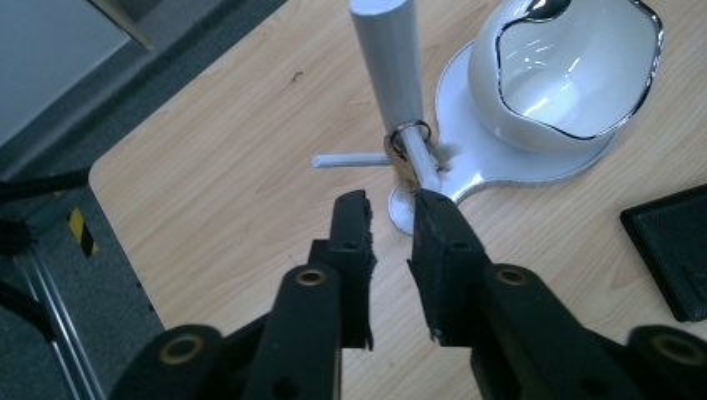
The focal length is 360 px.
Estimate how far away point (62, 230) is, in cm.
118.4
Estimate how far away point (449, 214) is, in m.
0.094
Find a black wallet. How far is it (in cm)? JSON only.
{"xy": [664, 222], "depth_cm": 29.0}
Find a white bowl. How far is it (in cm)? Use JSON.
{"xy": [562, 60], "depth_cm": 33.4}
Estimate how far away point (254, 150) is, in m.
0.404
